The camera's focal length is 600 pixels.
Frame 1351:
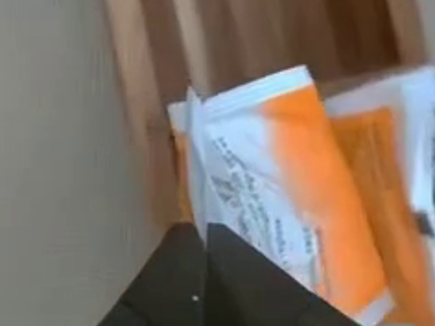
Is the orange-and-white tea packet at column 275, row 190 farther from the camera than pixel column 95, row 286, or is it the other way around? Pixel column 95, row 286
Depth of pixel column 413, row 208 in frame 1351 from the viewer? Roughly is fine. 137 millimetres
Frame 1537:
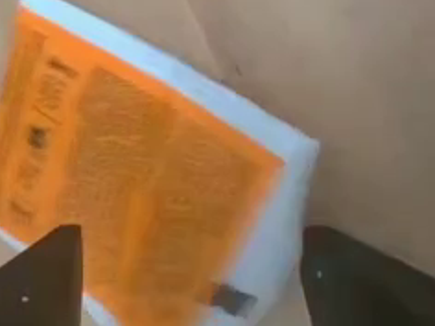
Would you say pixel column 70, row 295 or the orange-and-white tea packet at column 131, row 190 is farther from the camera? The orange-and-white tea packet at column 131, row 190
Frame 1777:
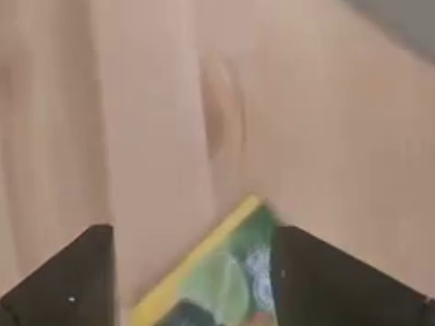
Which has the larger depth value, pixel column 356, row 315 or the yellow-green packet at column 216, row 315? The yellow-green packet at column 216, row 315
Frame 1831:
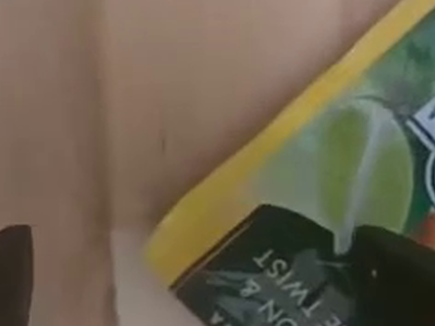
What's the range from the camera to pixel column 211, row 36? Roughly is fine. 110 millimetres
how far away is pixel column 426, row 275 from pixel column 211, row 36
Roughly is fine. 54 millimetres
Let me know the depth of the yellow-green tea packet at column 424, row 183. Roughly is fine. 115 millimetres
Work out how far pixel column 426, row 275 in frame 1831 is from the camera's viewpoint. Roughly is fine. 88 millimetres
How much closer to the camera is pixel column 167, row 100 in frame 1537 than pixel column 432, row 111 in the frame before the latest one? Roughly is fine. 107 millimetres
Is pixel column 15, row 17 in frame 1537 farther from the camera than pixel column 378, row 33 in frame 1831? Yep
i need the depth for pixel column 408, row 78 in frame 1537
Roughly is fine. 100 millimetres
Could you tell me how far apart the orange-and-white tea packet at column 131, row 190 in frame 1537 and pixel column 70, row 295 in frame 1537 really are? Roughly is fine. 37 millimetres
